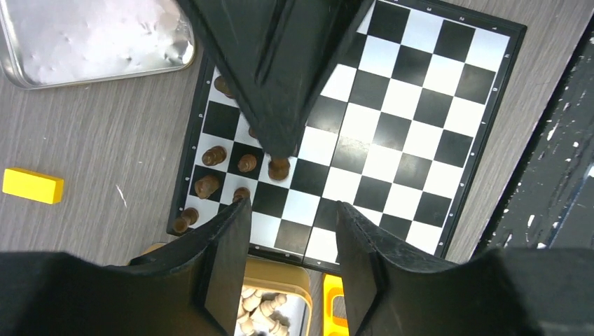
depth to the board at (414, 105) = 287 millimeters.
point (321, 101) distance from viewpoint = 286 millimeters.
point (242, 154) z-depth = 295 millimeters.
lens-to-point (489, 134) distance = 291 millimeters.
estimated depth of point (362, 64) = 281 millimeters.
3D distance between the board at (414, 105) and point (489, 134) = 80 millimeters.
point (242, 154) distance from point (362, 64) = 142 millimeters.
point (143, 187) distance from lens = 316 millimeters.
